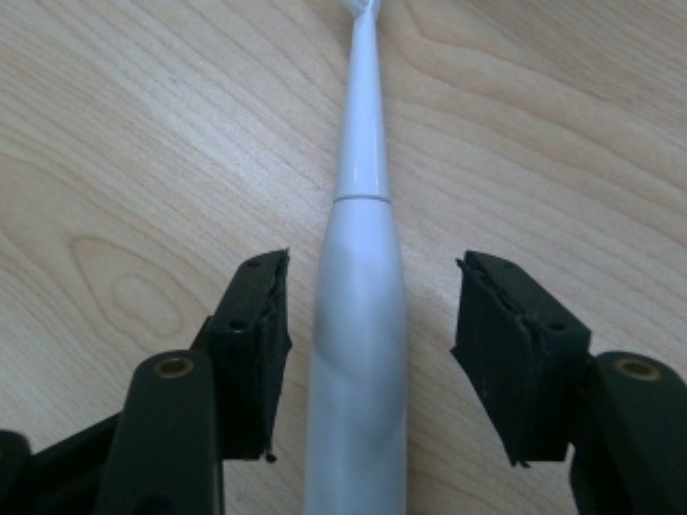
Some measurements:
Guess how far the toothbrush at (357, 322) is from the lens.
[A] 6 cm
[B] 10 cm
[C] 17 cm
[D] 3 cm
B
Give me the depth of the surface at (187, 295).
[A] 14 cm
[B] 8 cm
A
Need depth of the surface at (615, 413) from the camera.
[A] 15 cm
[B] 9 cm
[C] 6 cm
C
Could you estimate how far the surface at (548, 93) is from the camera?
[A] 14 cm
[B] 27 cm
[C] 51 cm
A
